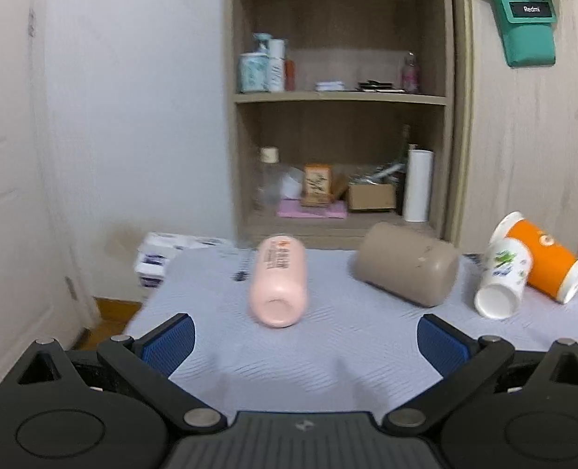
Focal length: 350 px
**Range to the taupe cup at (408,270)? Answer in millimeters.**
358 mm

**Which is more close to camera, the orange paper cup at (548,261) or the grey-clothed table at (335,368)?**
the grey-clothed table

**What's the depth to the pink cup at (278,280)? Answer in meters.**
0.335 m

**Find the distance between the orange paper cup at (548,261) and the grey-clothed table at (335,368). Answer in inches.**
12.0 in

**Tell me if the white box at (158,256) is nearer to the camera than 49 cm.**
no

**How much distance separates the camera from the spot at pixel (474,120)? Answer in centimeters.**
60.5 cm

